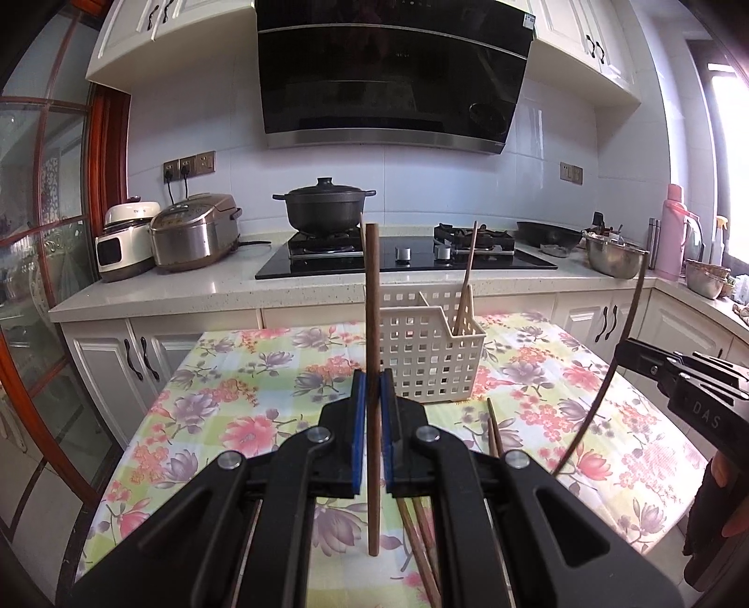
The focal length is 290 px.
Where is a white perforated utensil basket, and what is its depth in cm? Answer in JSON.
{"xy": [433, 364], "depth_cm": 34.9}
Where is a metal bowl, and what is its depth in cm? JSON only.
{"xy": [614, 258], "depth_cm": 64.5}
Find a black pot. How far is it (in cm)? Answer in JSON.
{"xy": [321, 210], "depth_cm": 72.1}
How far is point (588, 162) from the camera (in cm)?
108.9
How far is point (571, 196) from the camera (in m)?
1.158
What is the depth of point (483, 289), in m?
0.608
